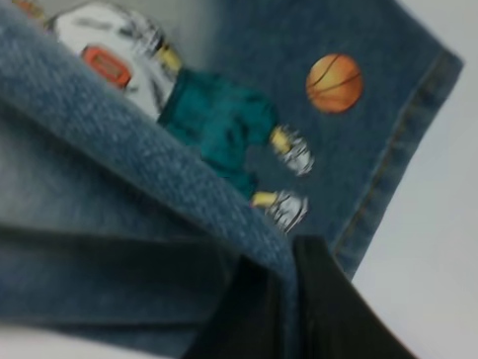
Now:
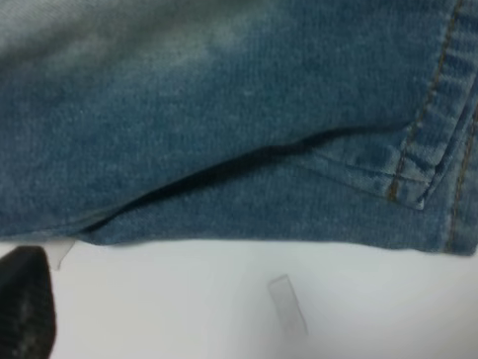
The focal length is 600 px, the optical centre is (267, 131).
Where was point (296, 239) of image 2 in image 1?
[142, 350]
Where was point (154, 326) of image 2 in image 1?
out of view
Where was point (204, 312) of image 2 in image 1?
out of view
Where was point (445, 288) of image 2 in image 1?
out of view
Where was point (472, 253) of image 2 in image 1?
out of view
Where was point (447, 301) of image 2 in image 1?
out of view
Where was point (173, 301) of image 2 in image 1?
out of view
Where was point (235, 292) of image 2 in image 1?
out of view
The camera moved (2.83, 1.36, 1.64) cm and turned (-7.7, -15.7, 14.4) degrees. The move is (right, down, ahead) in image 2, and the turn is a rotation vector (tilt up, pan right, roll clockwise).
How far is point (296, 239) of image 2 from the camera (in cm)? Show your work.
Match in image 1: (142, 350)
Lens distortion: small
Corrected for the turn = (142, 350) rotated by (7.7, 15.7, -14.4) degrees = (354, 264)
Disparity in x = 354 - 296 = 58 px
Pixels from centre = 354 - 267 = 87 px
Depth = (focal length · move right - pixels from centre · move ahead) / disparity = (600 · 2.83 - 87 · 1.64) / 58 = (1698 - 142.68) / 58 = 1555.32 / 58 = 26.8 cm
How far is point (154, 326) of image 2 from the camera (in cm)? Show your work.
Match in image 1: out of view, so can't triangulate
Depth ≈ 26.8 cm
